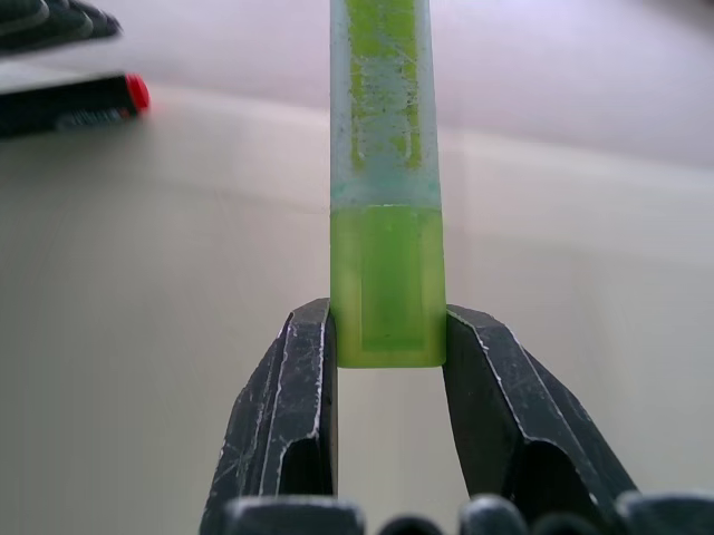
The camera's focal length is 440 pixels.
How far is it from the point at 363,283 over to the point at 444,318, in centimetres? Leave out the unit. Answer: 1.8
Range to the point at 444,318, in centimetres? Leave out the unit. Answer: 9.1
quick q: the point at 280,357 under 3 centimeters from the cam? (Y/N) Answer: N.
is the point at 365,188 more distant from the lens than the point at 319,356
(Y/N) Answer: Y.
Distance of the point at 333,241 from the lens, in centimetres? Leave out the unit. Answer: 9.5
Where along the depth axis is the point at 363,283, counting from the camera, in centimetres? Leave out the unit. Answer: 9.0
